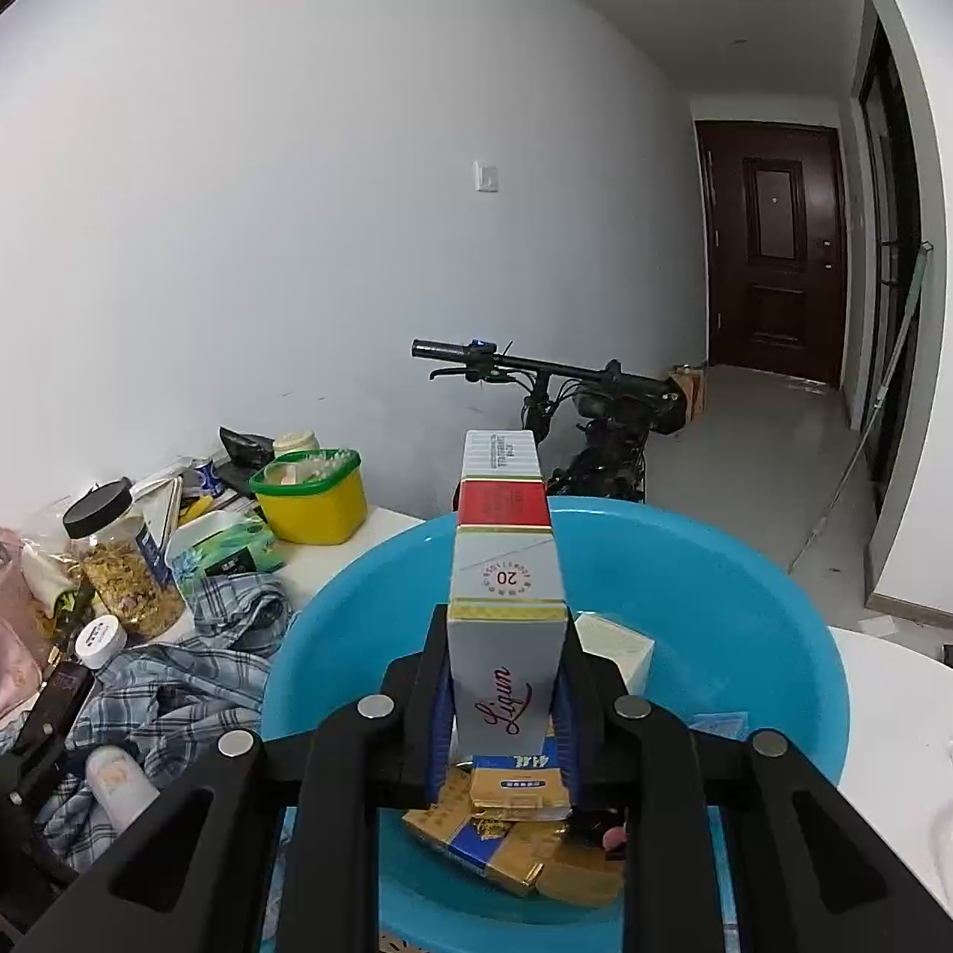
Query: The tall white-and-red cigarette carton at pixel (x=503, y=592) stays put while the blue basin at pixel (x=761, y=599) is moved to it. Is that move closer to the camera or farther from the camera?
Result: closer
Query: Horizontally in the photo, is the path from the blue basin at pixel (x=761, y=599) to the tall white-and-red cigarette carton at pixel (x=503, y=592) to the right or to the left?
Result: left
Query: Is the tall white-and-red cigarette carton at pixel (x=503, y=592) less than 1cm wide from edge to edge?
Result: no
